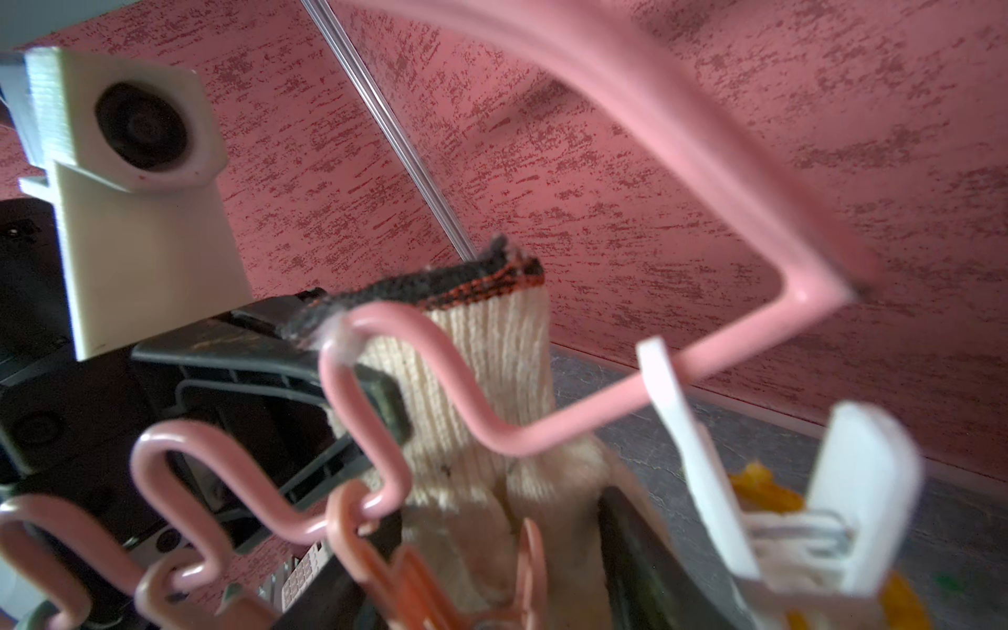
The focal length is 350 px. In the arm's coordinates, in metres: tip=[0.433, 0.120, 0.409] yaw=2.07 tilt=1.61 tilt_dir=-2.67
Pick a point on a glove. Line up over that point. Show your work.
Glove: at (491, 348)
Spot straight below the gripper: (500, 509)
Gap right in the picture ≈ 0.020 m, after correcting for the viewing angle (in raw pixels, the point is left of the landing spot)
Gap up in the picture ≈ 0.001 m
Picture right, in the arm's axes = (cos(yaw), sin(yaw)) = (cos(2.07), sin(2.07)) = (-0.479, 0.878)
Picture up, in the arm's axes = (-sin(yaw), cos(yaw)) = (-0.878, -0.479)
Move = gap right × picture right + gap up × picture up = 0.020 × (-0.479, 0.878) + 0.001 × (-0.878, -0.479) = (-0.010, 0.017) m
New position = tip + move = (0.433, 0.120) + (-0.010, 0.017) = (0.423, 0.137) m
Length of the move = √((-0.010)² + 0.017²) = 0.01972 m
Lined up already (within 0.02 m)? 0.01972 < 0.02, so yes
